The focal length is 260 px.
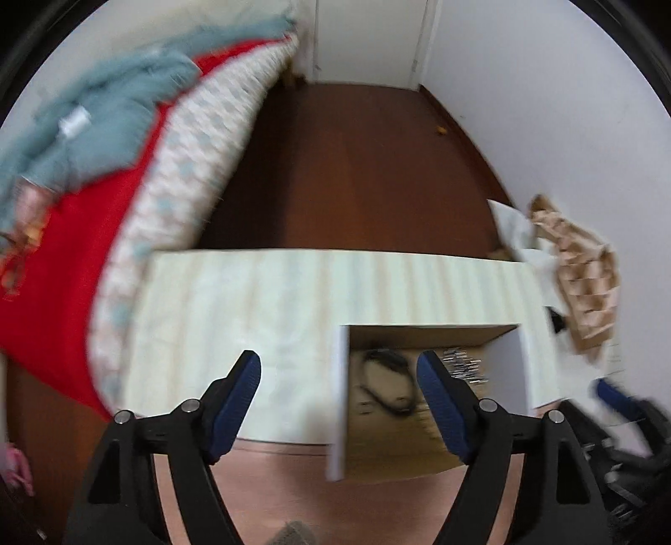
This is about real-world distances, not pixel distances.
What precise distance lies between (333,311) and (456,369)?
152mm

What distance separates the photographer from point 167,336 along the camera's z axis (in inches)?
9.72

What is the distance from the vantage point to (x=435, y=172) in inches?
43.72

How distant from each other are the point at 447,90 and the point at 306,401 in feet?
6.41

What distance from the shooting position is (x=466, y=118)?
1.18m

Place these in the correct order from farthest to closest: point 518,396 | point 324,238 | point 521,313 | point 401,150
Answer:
point 401,150 → point 324,238 → point 521,313 → point 518,396

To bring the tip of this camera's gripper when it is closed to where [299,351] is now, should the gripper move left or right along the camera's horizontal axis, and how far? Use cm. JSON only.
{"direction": "left", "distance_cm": 3.9}

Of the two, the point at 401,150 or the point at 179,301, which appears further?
the point at 401,150

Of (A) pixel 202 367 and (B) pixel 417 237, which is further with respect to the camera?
(B) pixel 417 237

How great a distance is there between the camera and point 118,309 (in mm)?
226

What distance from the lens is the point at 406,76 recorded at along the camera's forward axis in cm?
155.9

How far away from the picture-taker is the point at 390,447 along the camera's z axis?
0.21 m

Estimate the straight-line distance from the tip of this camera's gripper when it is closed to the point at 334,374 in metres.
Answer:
0.13

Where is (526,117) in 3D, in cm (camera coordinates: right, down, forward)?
(81.8, -72.0, 70.0)

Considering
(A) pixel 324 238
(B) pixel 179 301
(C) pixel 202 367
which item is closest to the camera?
(C) pixel 202 367

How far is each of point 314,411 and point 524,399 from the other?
20.5cm

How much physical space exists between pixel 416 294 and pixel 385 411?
139mm

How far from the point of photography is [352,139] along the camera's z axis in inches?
46.57

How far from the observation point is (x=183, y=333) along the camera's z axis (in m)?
0.25

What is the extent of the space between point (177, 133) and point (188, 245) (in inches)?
10.60

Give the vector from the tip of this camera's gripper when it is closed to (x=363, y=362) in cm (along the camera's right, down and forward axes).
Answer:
(2.7, 4.5, 12.2)

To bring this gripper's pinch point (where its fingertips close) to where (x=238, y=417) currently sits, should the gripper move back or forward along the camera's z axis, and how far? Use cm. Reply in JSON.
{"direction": "back", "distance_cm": 4.9}

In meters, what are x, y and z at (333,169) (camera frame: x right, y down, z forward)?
(-0.017, -0.502, 1.050)

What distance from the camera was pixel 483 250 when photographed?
907mm

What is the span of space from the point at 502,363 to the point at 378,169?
1.04 m

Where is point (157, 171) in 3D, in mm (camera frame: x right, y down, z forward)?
(-315, -197, 336)

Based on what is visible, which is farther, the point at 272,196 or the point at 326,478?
the point at 272,196
